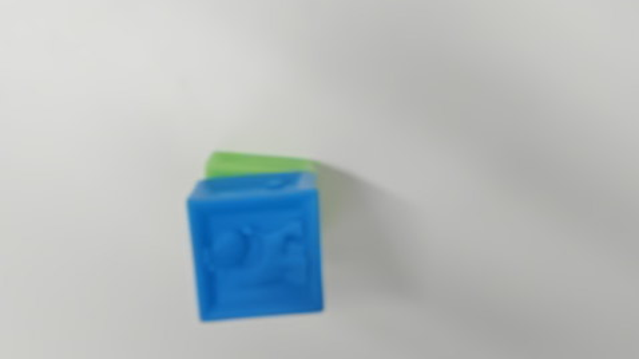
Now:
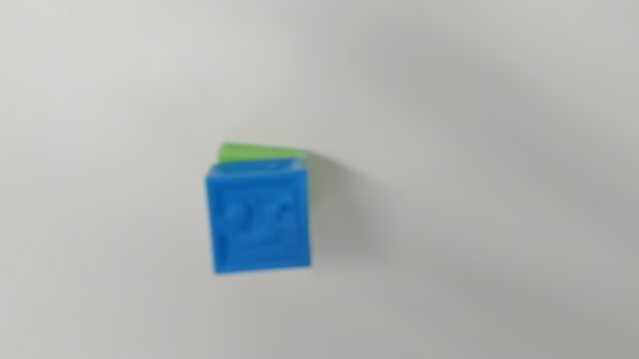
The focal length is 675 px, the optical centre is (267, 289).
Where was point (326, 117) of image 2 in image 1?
[339, 121]
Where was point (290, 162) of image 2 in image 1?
[297, 178]
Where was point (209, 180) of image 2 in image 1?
[192, 203]
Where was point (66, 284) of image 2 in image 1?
[25, 325]
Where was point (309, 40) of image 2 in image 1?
[318, 27]
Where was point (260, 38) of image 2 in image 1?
[257, 25]
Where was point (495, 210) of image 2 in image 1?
[545, 233]
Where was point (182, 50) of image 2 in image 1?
[162, 40]
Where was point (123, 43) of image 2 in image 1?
[90, 32]
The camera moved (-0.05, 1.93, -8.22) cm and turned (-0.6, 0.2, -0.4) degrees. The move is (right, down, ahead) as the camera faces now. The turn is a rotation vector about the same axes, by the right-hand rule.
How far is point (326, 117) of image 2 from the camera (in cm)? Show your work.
Match in image 1: (339, 121)
Lens distortion: small
Corrected for the turn = (339, 121) rotated by (0.6, -0.2, 0.4) degrees = (338, 114)
Parallax in x = 338 - 326 = 12 px
Pixels from centre = 338 - 267 = 71 px
Depth = (focal length · move right - pixels from centre · move ahead) / parallax = (675 · (-0.05) - 71 · (-8.22)) / 12 = (-33.75 - (-583.62)) / 12 = 549.87 / 12 = 45.8 cm
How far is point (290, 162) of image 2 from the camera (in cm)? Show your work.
Match in image 1: (297, 178)
Lens distortion: small
Corrected for the turn = (297, 178) rotated by (0.6, -0.2, 0.4) degrees = (295, 171)
Parallax in y = 171 - 162 = 9 px, too small to triangulate
Estimated depth ≈ 39.3 cm
